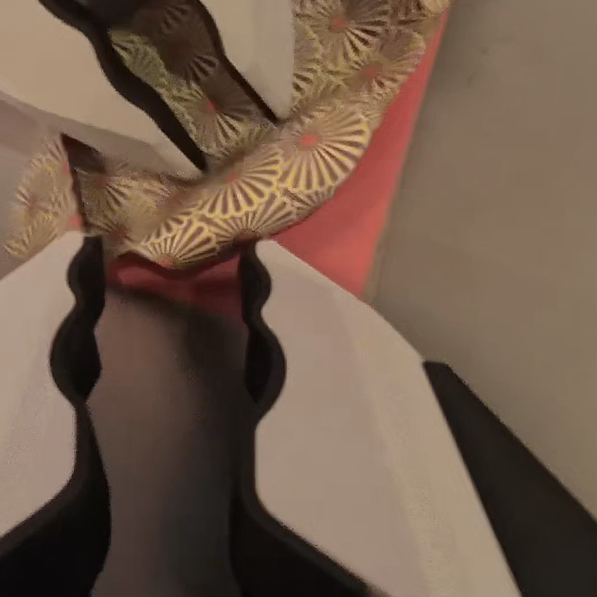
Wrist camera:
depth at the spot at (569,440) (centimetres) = 13.1
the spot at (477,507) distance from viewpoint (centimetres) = 7.7
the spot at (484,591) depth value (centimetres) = 6.8
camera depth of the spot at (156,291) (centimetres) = 15.4
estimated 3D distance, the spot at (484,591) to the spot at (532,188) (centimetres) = 9.2
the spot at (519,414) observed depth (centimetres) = 13.3
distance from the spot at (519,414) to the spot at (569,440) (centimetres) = 0.9
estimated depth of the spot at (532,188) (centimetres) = 13.9
